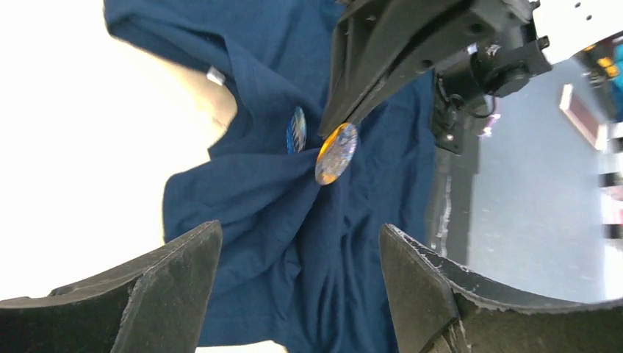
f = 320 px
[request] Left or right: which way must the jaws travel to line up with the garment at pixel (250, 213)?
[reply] Left.
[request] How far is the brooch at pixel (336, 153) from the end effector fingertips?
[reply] About 75 mm.
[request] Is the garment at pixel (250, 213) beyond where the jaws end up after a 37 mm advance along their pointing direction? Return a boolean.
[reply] True
